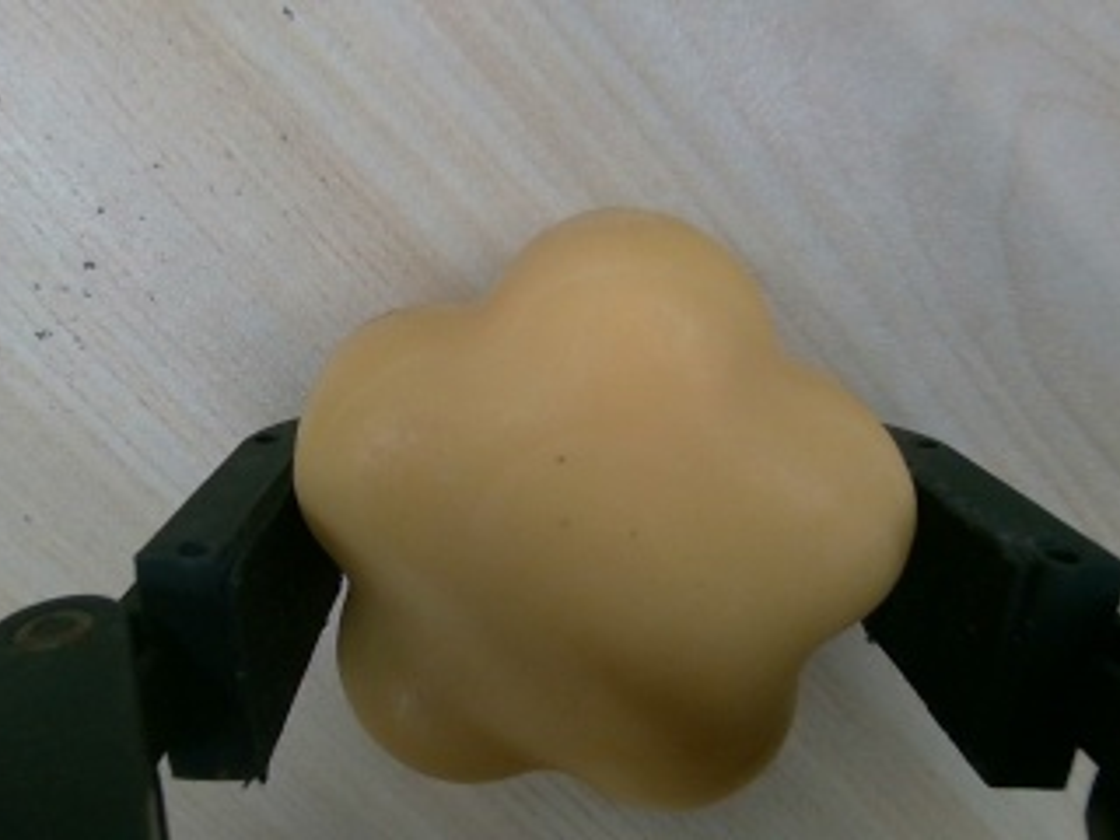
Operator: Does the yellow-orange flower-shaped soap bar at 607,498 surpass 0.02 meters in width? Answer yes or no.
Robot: Yes
